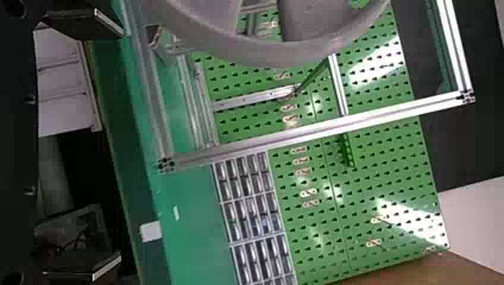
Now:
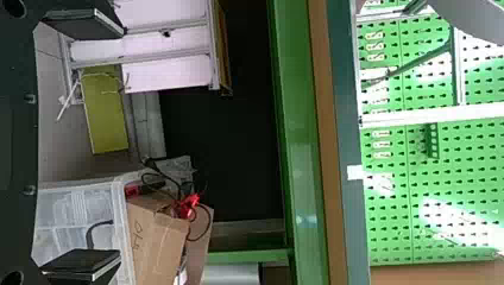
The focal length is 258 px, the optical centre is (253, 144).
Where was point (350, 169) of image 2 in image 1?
[144, 229]
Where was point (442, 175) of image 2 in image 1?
[363, 182]
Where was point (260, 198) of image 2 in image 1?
hidden
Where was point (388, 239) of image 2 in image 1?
[324, 256]
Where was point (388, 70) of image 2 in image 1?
[294, 87]
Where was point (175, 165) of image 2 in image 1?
[64, 222]
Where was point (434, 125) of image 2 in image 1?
[345, 135]
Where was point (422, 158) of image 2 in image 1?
[342, 168]
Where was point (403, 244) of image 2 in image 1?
[340, 257]
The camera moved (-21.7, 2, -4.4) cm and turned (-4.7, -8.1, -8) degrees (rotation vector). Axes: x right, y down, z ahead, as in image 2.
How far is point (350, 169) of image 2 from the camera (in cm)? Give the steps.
Same point in image 1: (144, 229)
Lens distortion: small
Corrected for the turn = (144, 229) rotated by (4.7, 8.1, 8) degrees = (178, 190)
Disparity in x = 178 - 350 = -172 px
Pixels from centre = 178 - 253 = -75 px
Depth = (focal length · move right - pixels from centre · move ahead) / disparity = (258 · (-21.7) - (-75) · (-4.4)) / (-172) = (-5598.6 - 330) / (-172) = -5928.6 / (-172) = 34.5 cm
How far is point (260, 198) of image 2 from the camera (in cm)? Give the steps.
Same point in image 1: hidden, so can't triangulate
Depth by eye ≈ 131.0 cm
